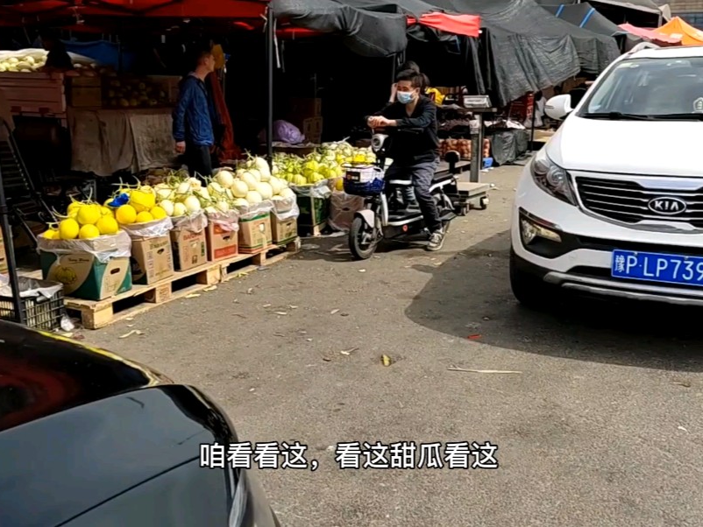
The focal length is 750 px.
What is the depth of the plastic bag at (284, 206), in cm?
717.6
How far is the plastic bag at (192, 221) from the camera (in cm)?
611.3
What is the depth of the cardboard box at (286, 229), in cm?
719.1
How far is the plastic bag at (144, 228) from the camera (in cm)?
566.4
